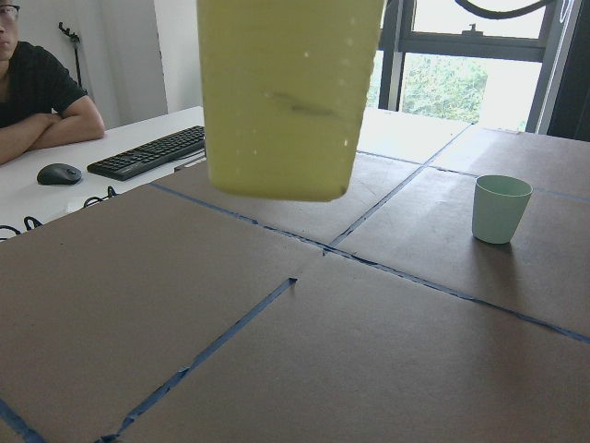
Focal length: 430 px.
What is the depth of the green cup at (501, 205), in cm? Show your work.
Physical size: about 9.9 cm
Endpoints: (496, 243), (505, 177)
Size in pixels = sqrt((505 - 496)^2 + (243 - 177)^2) = 67 px
Depth = focal length * physical size / size in pixels = 430 * 9.9 / 67 = 63.5 cm
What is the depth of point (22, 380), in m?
0.405
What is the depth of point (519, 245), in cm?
62.3
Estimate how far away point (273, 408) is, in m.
0.379
